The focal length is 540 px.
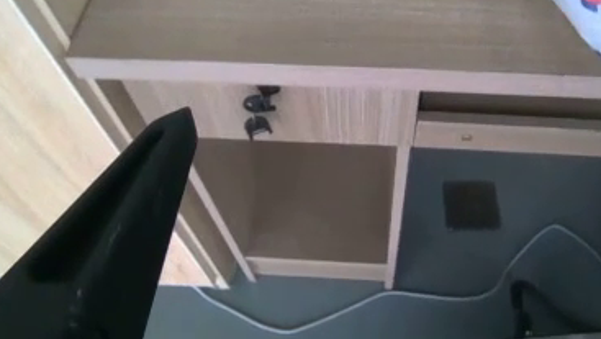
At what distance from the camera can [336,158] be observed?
3.582ft

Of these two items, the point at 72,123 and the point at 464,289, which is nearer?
the point at 72,123

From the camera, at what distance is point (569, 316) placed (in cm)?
100.2

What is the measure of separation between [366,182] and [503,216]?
0.319m

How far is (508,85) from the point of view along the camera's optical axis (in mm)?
452

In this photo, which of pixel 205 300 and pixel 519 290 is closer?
pixel 519 290

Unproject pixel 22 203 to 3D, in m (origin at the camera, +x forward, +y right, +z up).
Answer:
(0.785, -0.384, -0.047)

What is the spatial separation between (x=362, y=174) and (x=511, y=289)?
14.70 inches

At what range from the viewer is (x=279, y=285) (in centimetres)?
110.3

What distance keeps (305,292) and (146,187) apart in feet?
3.327

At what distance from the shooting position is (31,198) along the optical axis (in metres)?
0.769

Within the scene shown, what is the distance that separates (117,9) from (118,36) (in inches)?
1.44

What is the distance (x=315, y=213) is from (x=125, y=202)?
942mm

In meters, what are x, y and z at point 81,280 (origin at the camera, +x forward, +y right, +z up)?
(0.086, -0.033, -0.017)

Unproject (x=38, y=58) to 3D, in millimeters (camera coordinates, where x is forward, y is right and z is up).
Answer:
(493, -230, 99)

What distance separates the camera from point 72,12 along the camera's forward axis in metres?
0.499

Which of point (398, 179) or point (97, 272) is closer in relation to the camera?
point (97, 272)

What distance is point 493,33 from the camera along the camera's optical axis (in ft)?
1.525

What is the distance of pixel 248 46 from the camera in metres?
0.477

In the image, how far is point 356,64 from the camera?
1.494 ft

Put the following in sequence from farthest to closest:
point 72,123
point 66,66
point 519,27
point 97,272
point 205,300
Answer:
point 205,300 → point 72,123 → point 66,66 → point 519,27 → point 97,272

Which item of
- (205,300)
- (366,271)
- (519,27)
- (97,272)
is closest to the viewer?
(97,272)

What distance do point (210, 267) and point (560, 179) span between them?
77.3 cm
